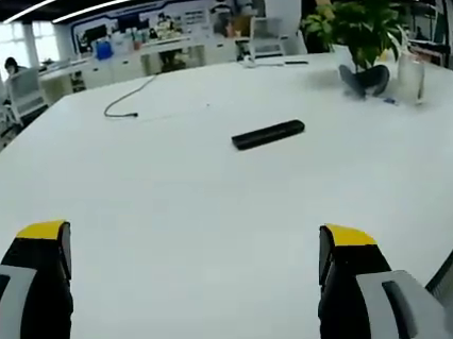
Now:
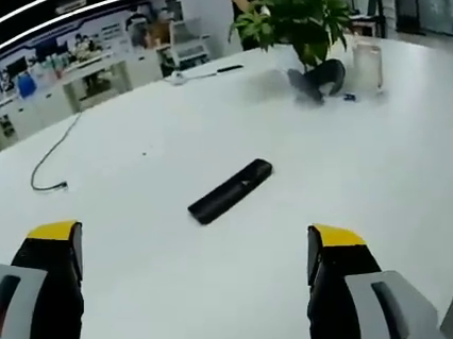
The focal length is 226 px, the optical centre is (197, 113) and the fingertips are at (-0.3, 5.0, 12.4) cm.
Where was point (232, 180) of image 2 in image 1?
[272, 127]
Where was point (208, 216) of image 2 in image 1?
[246, 145]
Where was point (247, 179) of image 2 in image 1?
[284, 129]
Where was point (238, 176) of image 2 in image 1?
[278, 126]
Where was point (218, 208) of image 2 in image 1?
[255, 142]
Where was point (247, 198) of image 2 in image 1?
[280, 141]
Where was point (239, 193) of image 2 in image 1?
[275, 136]
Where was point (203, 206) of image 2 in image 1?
[244, 138]
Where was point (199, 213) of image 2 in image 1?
[239, 141]
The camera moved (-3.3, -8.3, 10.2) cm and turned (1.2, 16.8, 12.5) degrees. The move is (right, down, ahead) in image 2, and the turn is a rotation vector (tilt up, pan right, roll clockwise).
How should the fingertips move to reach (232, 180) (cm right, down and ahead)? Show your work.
In image 1: (272, 127)
Lens distortion: small
With the camera's turn undone = (272, 127) rotated by (-1.2, -16.8, -12.5) degrees = (205, 122)
Parallax in y = 122 - 180 = -58 px
Pixels from centre = 122 - 113 = 9 px
Depth = (focal length * move down - pixels from centre * move ahead) / parallax = (226 * (-8.3) - 9 * 10.2) / (-58) = (-1875.8 - 91.8) / (-58) = -1967.6 / (-58) = 33.9 cm
Right of the camera ~ 5.4 cm
Down from the camera ~ 10.5 cm
Offset = (right, down, depth) - fingertips = (5.4, 10.5, 33.9) - (-0.3, 5.0, 12.4) = (5.7, 5.5, 21.5) cm
Would the fingertips close on that exact spot? no
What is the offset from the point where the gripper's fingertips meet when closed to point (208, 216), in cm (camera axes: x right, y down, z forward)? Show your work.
In image 1: (246, 145)
Lens distortion: too large to triangulate
Depth by eye ~ 28.9 cm
Right of the camera ~ 1.6 cm
Down from the camera ~ 14.2 cm
Offset = (right, down, depth) - fingertips = (1.6, 14.2, 28.9) - (-0.3, 5.0, 12.4) = (1.9, 9.2, 16.5) cm
Would the fingertips close on that exact spot? no
